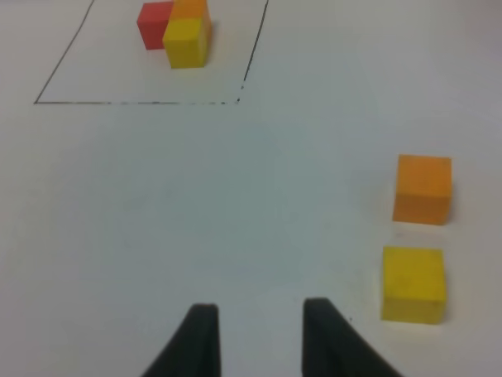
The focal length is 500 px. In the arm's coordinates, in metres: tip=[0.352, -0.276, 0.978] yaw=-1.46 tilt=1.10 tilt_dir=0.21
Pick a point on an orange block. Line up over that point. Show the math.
Orange block: at (423, 189)
Spot straight below the gripper: below the image
Offset right in the image ≈ 0.106 m
Offset up in the image ≈ 0.204 m
Image right, in the arm's axes = (cos(yaw), sin(yaw)) = (cos(-1.46), sin(-1.46)) = (0.111, -0.994)
Image up, in the arm's axes = (-sin(yaw), cos(yaw)) = (0.994, 0.111)
Move = offset right × image right + offset up × image up = 0.106 × (0.111, -0.994) + 0.204 × (0.994, 0.111) = (0.215, -0.083) m
New position = tip + move = (0.352, -0.276) + (0.215, -0.083) = (0.567, -0.359) m
Distance to move = √(0.215² + (-0.083)²) = 0.230 m
Lined up to begin with (within 0.02 m)? 0.230 ≥ 0.02, so no
